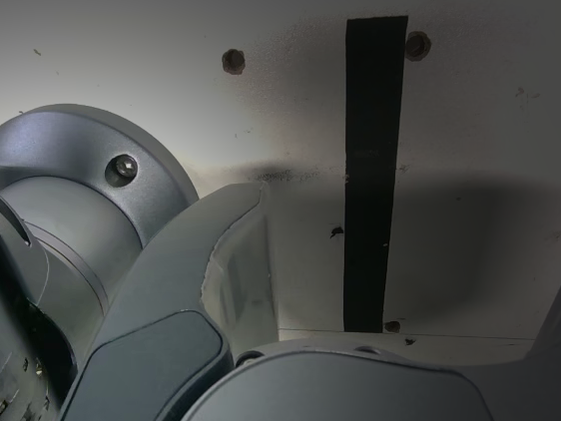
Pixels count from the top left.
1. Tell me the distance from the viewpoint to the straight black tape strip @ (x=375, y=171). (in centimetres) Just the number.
16.1
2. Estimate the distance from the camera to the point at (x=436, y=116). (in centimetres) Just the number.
14.8
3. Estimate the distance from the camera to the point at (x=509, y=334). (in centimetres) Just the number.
19.8
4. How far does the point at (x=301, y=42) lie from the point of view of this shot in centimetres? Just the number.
13.9
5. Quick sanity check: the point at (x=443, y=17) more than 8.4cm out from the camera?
yes
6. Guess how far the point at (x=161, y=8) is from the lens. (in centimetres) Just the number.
13.8
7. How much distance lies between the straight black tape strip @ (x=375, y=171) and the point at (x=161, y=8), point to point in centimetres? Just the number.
10.1
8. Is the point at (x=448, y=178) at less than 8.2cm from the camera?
no
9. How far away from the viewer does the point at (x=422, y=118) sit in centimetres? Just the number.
14.9
